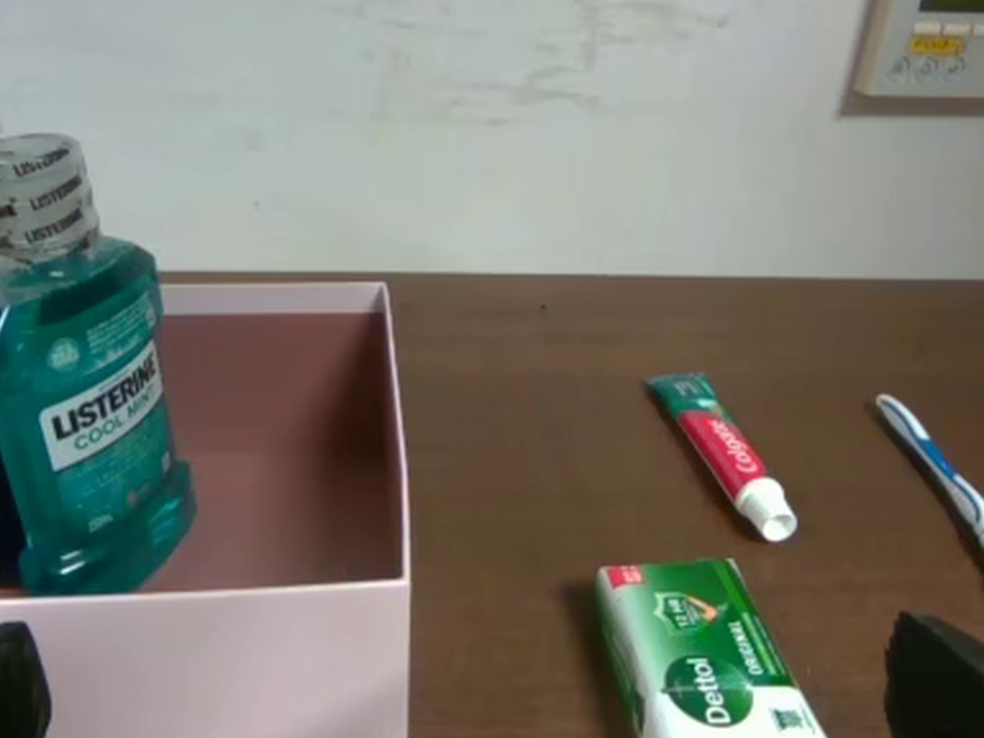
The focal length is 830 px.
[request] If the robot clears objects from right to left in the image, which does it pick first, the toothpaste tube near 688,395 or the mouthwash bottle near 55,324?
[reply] the toothpaste tube
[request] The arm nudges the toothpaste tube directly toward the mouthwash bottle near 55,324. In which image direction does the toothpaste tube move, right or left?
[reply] left
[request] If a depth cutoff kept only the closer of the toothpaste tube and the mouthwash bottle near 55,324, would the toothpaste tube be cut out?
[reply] yes
